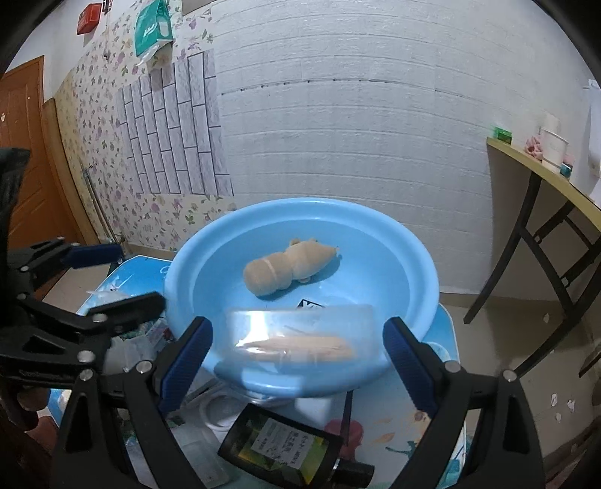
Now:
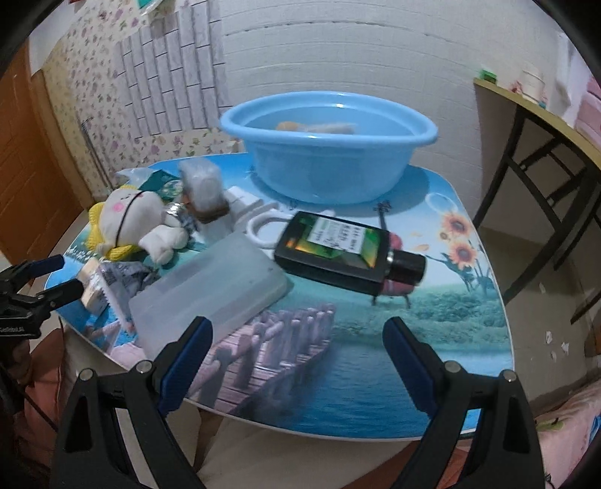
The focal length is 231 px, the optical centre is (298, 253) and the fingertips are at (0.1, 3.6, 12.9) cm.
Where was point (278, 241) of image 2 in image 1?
[222, 442]
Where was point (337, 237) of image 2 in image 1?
[281, 447]
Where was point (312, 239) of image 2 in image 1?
[255, 448]
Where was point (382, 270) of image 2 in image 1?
[323, 480]
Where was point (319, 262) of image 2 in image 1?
[258, 472]
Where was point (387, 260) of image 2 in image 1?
[332, 468]
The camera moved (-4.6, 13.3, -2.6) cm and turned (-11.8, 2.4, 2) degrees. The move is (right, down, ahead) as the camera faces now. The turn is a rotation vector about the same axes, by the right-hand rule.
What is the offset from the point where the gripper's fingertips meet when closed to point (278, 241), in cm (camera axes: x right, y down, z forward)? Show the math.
Same point in image 1: (222, 442)
Lens distortion: too large to triangulate
Depth ≈ 18.2 cm
Right of the camera = (x − centre x) × depth / focal length = (278 − 298) × 18.2 / 231 = -1.6 cm
Down from the camera = (y − centre y) × depth / focal length = (241 − 253) × 18.2 / 231 = -0.9 cm
Offset = (right, down, depth) − fingertips = (-1.6, -0.9, 18.2) − (0.1, 3.6, 12.9) = (-1.7, -4.5, 5.3) cm
Would the fingertips close on that exact spot? no
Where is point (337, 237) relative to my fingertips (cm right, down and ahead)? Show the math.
Same point in image 1: (281, 447)
Lens distortion: too large to triangulate
Depth ≈ 18.3 cm
Right of the camera = (x − centre x) × depth / focal length = (337 − 298) × 18.3 / 231 = 3.1 cm
Down from the camera = (y − centre y) × depth / focal length = (237 − 253) × 18.3 / 231 = -1.3 cm
Offset = (right, down, depth) − fingertips = (3.1, -1.3, 18.3) − (0.1, 3.6, 12.9) = (3.0, -4.9, 5.4) cm
Would the fingertips close on that exact spot? no
